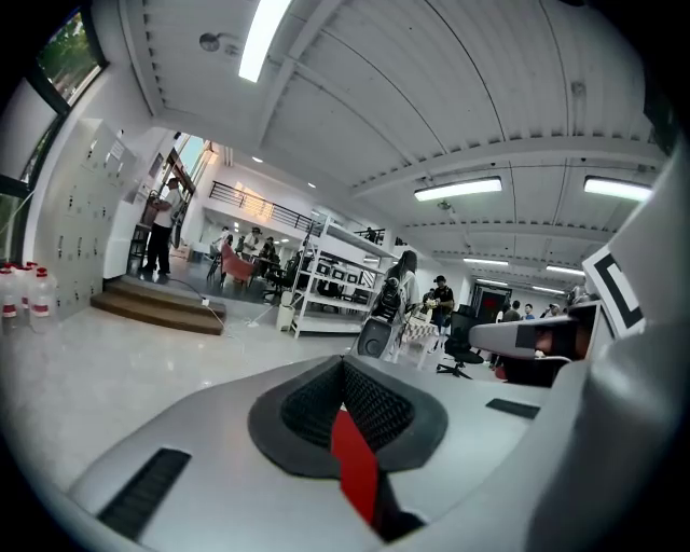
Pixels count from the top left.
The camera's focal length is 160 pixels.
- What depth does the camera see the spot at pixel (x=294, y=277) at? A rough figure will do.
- 3.2m
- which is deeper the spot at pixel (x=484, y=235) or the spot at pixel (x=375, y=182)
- the spot at pixel (x=484, y=235)
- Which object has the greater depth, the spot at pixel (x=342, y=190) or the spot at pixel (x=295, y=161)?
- the spot at pixel (x=342, y=190)
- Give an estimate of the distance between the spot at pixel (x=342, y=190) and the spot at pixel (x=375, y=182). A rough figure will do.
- 0.7m
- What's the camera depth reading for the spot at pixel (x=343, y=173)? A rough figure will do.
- 2.5m
